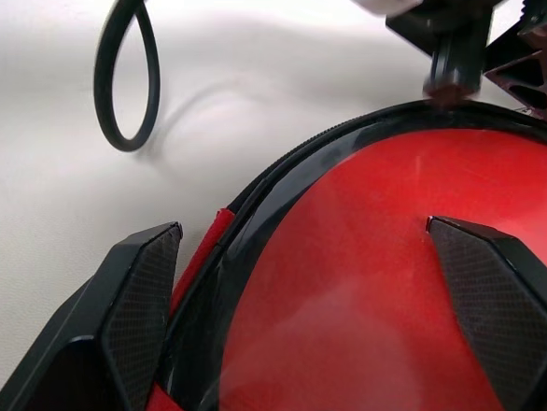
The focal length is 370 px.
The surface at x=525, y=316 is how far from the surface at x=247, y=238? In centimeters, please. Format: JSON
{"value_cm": 6.3}
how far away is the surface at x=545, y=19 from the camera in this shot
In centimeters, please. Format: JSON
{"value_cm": 9.6}
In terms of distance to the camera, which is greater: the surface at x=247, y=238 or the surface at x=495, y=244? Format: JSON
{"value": "surface at x=247, y=238"}
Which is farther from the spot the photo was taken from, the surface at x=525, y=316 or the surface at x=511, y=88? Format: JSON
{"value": "surface at x=511, y=88"}
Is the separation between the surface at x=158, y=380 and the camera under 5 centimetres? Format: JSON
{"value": false}
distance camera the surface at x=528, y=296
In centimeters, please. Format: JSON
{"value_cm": 6.3}
